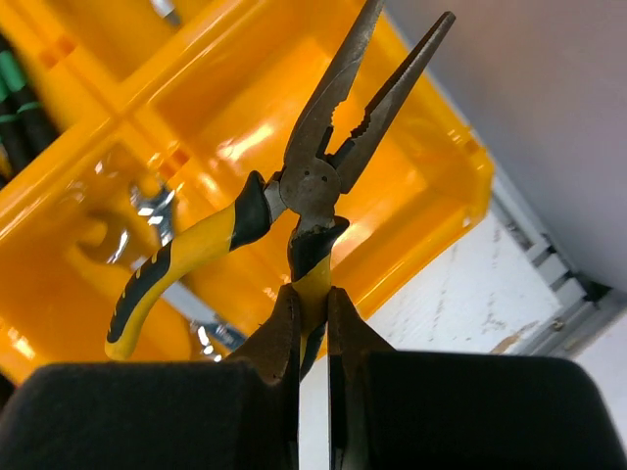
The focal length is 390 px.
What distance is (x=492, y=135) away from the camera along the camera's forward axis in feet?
0.940

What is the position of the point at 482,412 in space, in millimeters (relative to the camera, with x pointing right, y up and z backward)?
(13, -14, -31)

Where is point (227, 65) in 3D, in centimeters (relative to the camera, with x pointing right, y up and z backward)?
(-4.7, 9.0, -19.9)

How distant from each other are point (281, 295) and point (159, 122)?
100 mm

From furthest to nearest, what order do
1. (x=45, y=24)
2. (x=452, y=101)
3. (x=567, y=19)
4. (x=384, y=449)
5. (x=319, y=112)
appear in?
1. (x=452, y=101)
2. (x=567, y=19)
3. (x=45, y=24)
4. (x=319, y=112)
5. (x=384, y=449)

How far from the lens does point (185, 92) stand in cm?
18.7

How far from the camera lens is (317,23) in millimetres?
235

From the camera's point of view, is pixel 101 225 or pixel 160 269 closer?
pixel 160 269

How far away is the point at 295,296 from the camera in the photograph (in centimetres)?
13.0

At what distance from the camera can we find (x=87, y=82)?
16.3 cm

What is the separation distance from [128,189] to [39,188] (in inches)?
2.93

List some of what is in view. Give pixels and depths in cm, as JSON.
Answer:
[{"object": "tray", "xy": [402, 206], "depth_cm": 27.3}]

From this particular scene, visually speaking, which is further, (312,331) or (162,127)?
(162,127)

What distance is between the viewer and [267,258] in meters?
0.266

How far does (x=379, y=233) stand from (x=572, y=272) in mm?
182

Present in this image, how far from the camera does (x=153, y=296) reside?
127 mm

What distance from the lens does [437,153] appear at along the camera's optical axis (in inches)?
8.60

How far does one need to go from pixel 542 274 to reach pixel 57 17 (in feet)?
1.157
